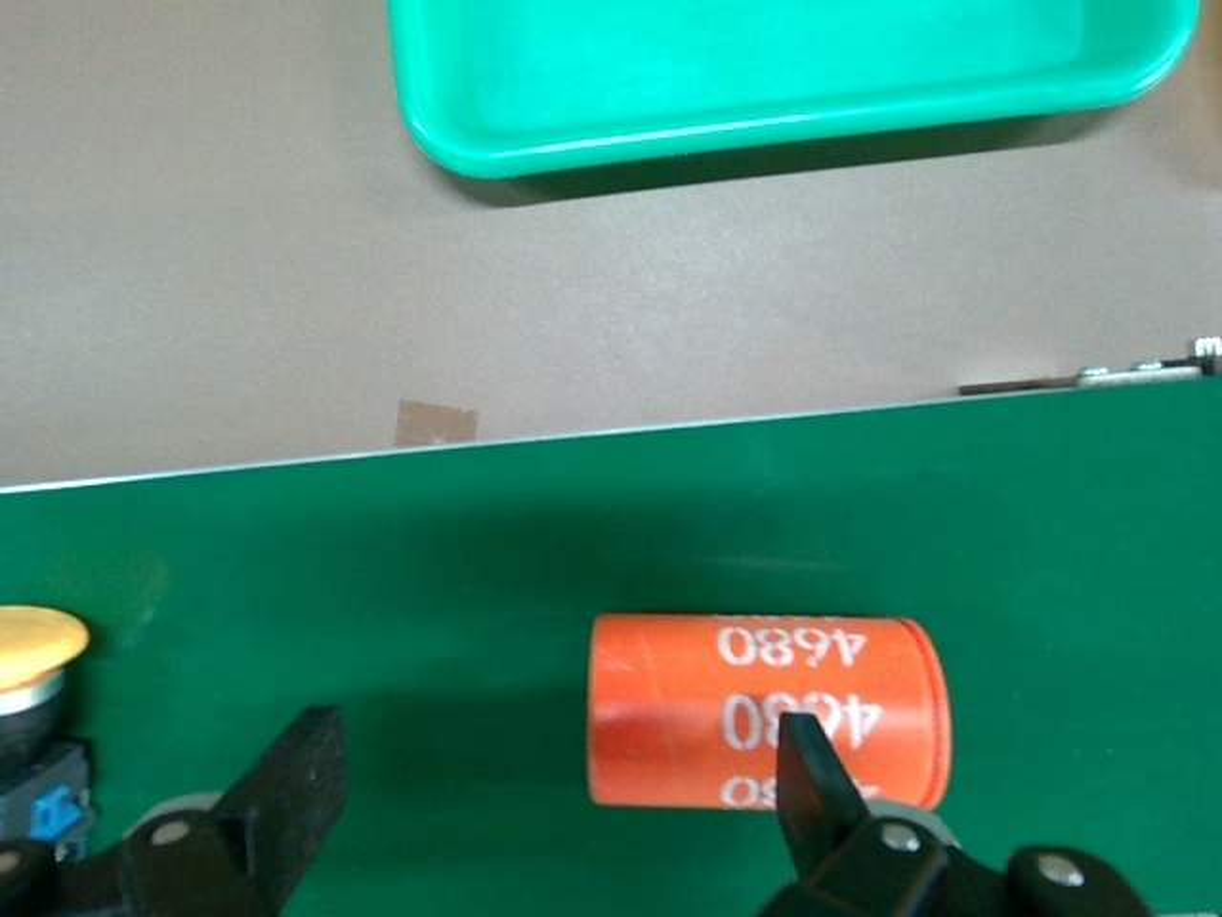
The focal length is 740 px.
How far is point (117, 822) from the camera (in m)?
0.212
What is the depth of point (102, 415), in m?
0.276
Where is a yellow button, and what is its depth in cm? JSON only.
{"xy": [41, 639], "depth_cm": 19.4}
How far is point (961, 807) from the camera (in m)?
0.204
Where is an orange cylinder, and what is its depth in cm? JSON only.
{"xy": [694, 692], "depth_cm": 17.1}
